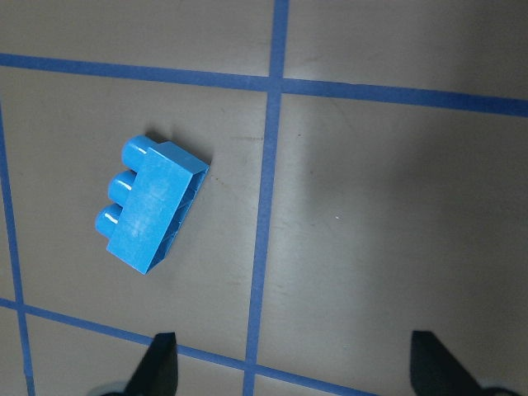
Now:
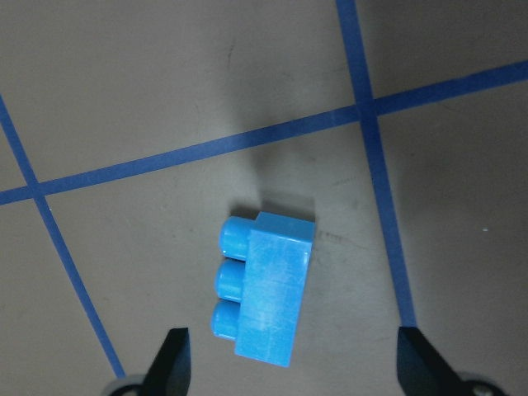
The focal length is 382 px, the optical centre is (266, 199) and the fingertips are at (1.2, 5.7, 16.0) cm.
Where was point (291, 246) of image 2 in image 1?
[175, 171]
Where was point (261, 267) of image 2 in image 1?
[148, 182]
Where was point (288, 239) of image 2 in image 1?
[174, 164]
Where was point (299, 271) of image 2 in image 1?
[177, 195]
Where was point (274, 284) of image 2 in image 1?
[154, 199]
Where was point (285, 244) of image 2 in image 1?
[171, 168]
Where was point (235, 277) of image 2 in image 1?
[126, 185]
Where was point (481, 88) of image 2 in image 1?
[365, 98]
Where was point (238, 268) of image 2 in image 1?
[131, 179]
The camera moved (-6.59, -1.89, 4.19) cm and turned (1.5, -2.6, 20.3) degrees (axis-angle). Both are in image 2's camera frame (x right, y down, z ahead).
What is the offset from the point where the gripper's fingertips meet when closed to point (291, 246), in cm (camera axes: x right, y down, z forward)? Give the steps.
Same point in image 1: (175, 171)
Lens distortion: small
Corrected for the turn = (175, 171) rotated by (-1.5, 2.6, -20.3) degrees = (191, 211)
Parallax in x = 191 - 291 = -100 px
Pixels from centre = 191 - 266 = -75 px
Depth = (focal length * move right - pixels from centre * move ahead) / parallax = (382 * (-6.59) - (-75) * 4.19) / (-100) = (-2517.38 - (-314.25)) / (-100) = -2203.13 / (-100) = 22.0 cm
Right of the camera = (x - centre x) * depth / focal length = (291 - 266) * 22.0 / 382 = 1.4 cm
Down from the camera = (y - centre y) * depth / focal length = (246 - 199) * 22.0 / 382 = 2.7 cm
Offset = (right, down, depth) - fingertips = (1.4, 2.7, 22.0) - (1.2, 5.7, 16.0) = (0.2, -3.0, 6.0) cm
Would closing now pinch that exact spot? no
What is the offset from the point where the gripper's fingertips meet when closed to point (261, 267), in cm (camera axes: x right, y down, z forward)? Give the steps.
Same point in image 1: (148, 182)
Lens distortion: small
Corrected for the turn = (148, 182) rotated by (-1.5, 2.6, -20.3) degrees = (169, 230)
Parallax in x = 169 - 261 = -92 px
Pixels from centre = 169 - 266 = -97 px
Depth = (focal length * move right - pixels from centre * move ahead) / parallax = (382 * (-6.59) - (-97) * 4.19) / (-92) = (-2517.38 - (-406.43)) / (-92) = -2110.95 / (-92) = 22.9 cm
Right of the camera = (x - centre x) * depth / focal length = (261 - 266) * 22.9 / 382 = -0.3 cm
Down from the camera = (y - centre y) * depth / focal length = (267 - 199) * 22.9 / 382 = 4.1 cm
Offset = (right, down, depth) - fingertips = (-0.3, 4.1, 22.9) - (1.2, 5.7, 16.0) = (-1.5, -1.6, 6.9) cm
Would closing now pinch that exact spot? no
